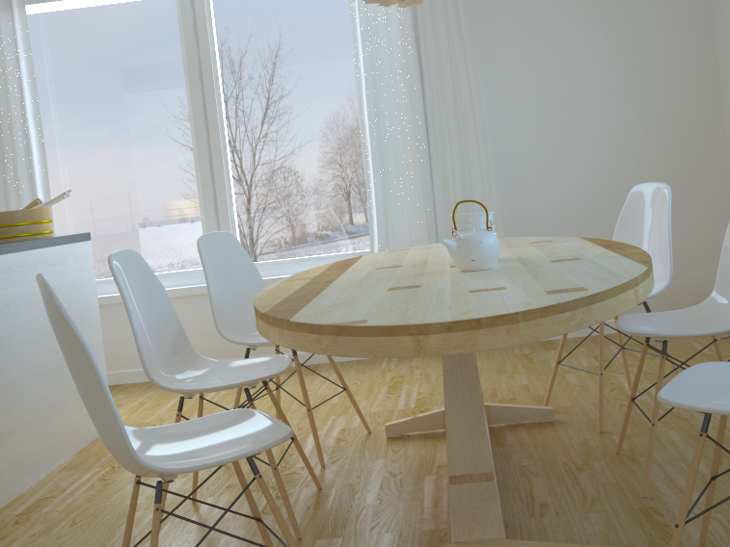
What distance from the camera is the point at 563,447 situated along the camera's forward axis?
3.11 m

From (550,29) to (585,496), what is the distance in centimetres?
310

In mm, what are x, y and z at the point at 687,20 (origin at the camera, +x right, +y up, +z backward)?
(1878, 1471, -4782)

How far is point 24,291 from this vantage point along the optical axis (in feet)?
11.6

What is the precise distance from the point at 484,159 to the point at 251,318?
1.93 m

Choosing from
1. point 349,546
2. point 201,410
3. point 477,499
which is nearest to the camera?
point 477,499

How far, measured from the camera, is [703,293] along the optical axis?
195 inches

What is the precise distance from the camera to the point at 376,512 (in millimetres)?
2735

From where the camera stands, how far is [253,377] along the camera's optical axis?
273cm

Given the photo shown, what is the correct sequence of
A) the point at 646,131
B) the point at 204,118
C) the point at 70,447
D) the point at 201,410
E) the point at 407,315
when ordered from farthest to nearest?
the point at 204,118
the point at 646,131
the point at 70,447
the point at 201,410
the point at 407,315

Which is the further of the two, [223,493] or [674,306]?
[674,306]

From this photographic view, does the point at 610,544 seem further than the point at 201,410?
No

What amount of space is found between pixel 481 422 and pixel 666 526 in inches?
25.4

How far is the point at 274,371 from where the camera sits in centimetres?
274

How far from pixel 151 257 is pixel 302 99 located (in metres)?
1.34

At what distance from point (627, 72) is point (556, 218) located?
948 mm

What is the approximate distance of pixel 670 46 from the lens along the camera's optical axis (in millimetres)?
4805

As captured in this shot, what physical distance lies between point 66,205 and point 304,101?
161 centimetres

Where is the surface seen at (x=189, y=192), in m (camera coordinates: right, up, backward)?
(-1.08, 0.50, -5.27)

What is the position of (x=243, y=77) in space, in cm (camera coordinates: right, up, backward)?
(-74, 120, -517)

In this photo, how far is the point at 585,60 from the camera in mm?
4862

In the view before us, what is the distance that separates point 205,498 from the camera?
308cm

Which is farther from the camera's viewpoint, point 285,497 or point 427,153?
point 427,153
